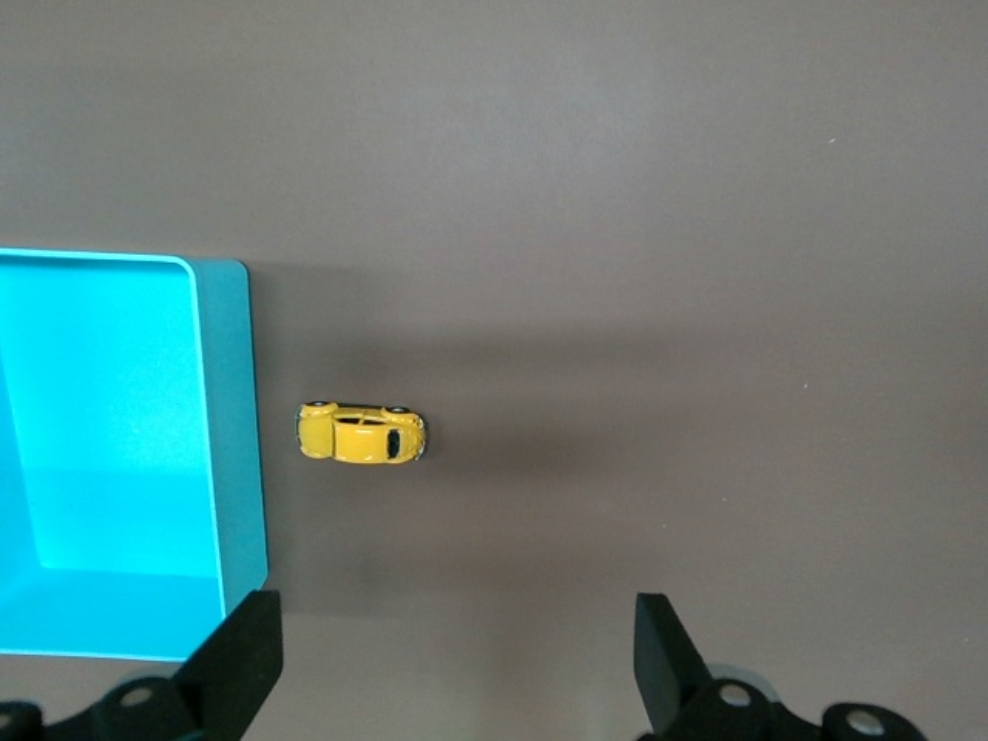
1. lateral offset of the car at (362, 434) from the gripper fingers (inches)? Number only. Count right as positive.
-4.0
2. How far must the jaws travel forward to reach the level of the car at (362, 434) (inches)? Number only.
12.9
